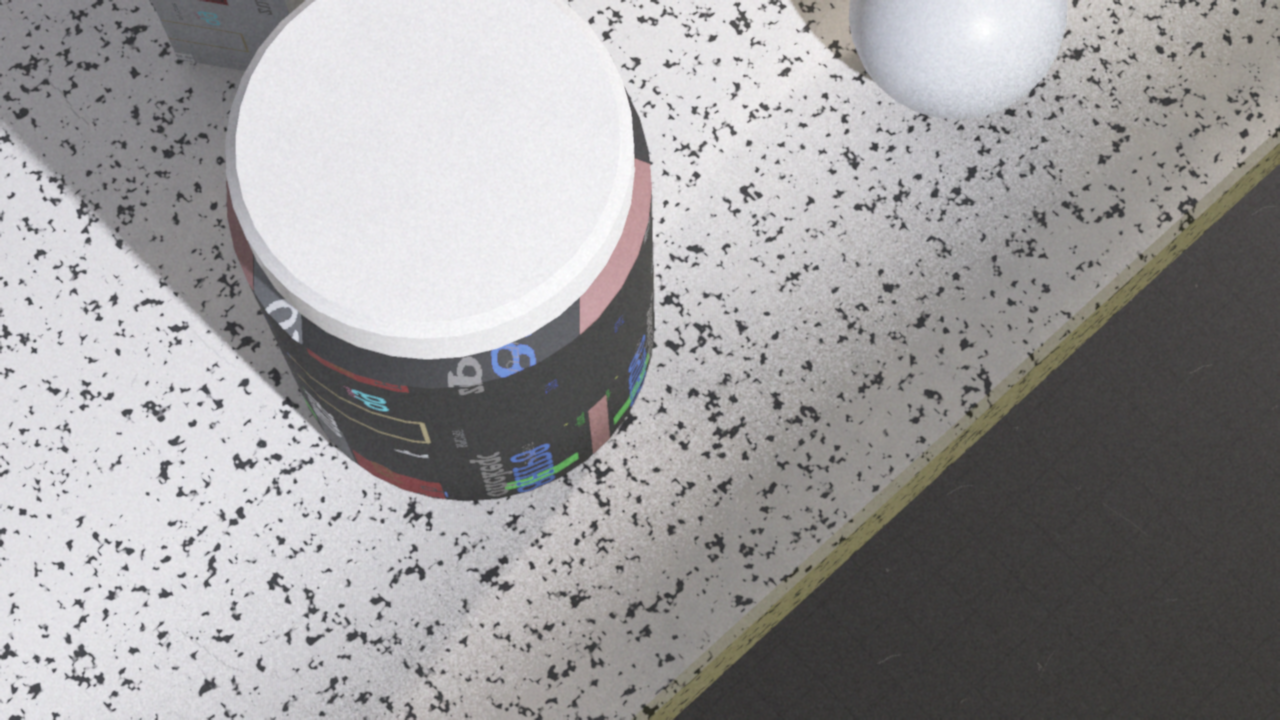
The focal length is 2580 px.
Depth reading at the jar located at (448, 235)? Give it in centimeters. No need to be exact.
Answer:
Approximately 41 cm.
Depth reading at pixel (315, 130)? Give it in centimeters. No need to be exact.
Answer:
Approximately 42 cm.
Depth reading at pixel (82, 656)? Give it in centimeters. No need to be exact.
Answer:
Approximately 49 cm.
